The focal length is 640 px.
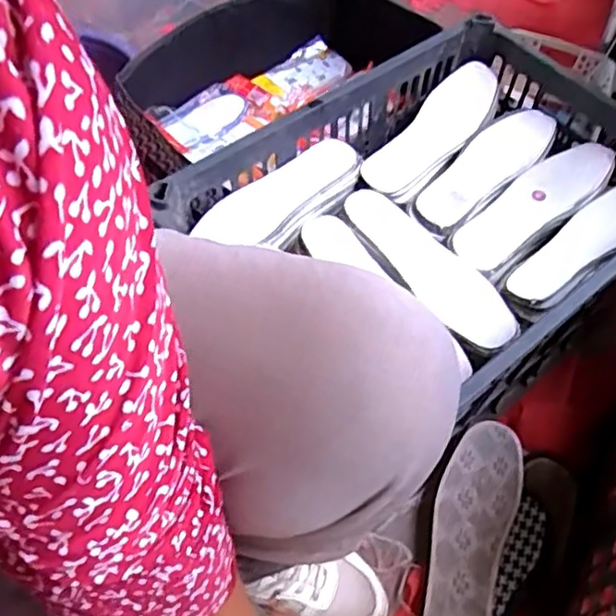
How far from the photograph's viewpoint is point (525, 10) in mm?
1250

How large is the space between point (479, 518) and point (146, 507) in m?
0.513

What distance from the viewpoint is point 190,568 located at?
0.312m

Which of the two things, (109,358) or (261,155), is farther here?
(261,155)

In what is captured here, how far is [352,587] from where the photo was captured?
0.645 metres

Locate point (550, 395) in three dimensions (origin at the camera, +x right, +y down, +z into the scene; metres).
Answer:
(0.303, 0.109, 0.794)

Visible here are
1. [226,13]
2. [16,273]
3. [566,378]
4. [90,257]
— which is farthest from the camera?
[226,13]

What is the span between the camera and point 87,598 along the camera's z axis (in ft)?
0.965

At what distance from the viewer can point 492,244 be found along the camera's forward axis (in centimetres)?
65.7

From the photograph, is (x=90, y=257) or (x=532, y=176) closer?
(x=90, y=257)

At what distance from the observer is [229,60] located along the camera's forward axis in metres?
1.030

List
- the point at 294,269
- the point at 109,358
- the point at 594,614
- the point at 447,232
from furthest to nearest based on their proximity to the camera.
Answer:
the point at 447,232, the point at 594,614, the point at 294,269, the point at 109,358

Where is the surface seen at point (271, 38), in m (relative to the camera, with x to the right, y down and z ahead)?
(-0.060, -0.442, 1.040)

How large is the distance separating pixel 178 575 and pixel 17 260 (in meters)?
0.216

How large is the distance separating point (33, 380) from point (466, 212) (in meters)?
0.600

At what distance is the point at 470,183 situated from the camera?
702 mm

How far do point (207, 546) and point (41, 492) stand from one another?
0.419ft

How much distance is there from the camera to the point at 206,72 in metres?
1.038

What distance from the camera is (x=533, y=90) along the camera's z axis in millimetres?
858

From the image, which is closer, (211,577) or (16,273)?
(16,273)

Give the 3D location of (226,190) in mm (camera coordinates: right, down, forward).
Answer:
(-88, -127, 691)

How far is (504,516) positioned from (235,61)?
79.2cm

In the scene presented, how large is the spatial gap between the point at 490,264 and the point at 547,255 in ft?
0.233
